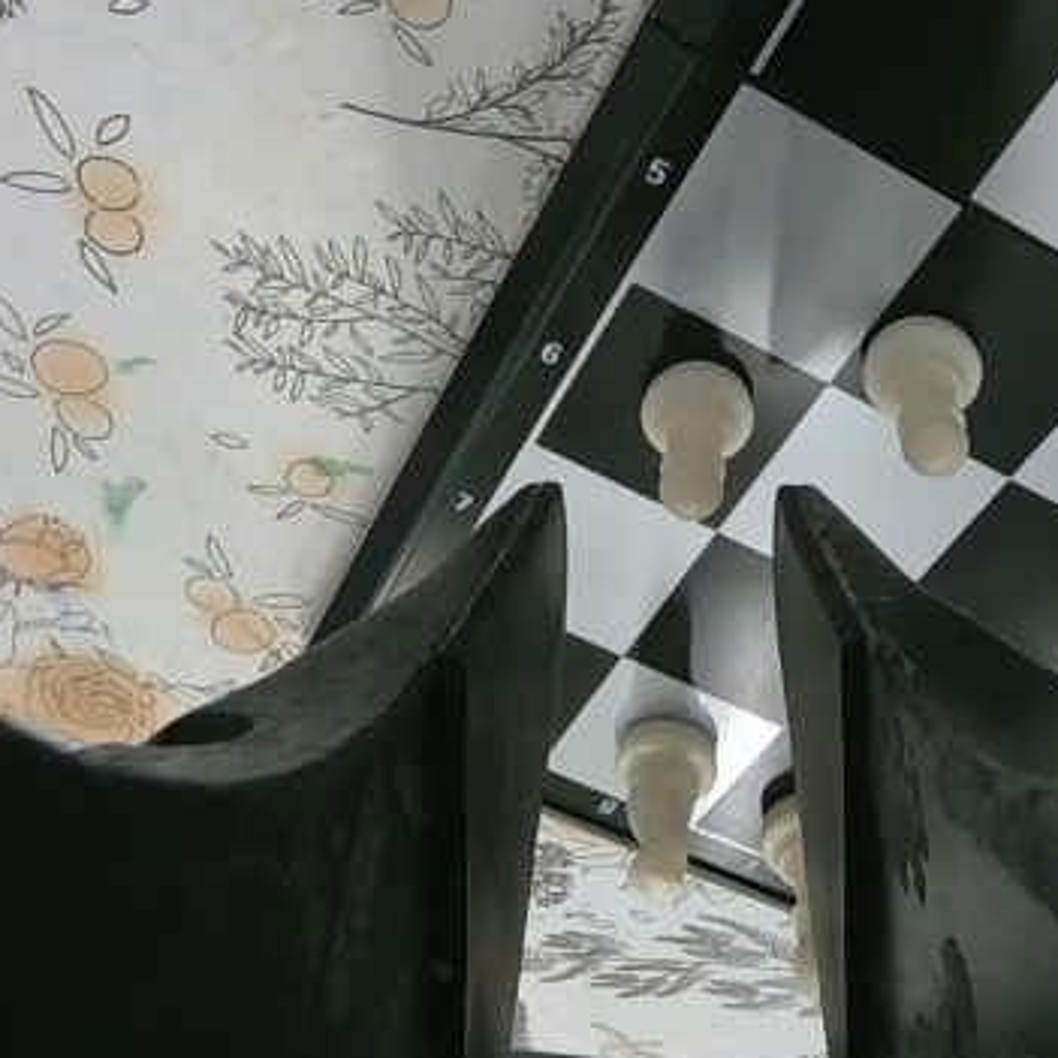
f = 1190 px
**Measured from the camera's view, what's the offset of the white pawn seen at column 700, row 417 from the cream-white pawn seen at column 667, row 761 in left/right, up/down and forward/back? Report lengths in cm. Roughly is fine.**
right: 0 / up: 6 / back: 4

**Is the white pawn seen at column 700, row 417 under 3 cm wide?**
Yep

